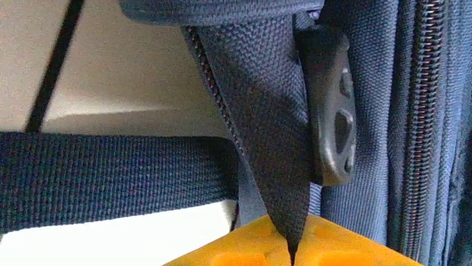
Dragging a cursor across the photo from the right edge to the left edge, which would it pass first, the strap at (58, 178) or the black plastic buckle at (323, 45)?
the black plastic buckle
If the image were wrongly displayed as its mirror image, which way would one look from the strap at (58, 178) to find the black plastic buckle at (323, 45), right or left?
left
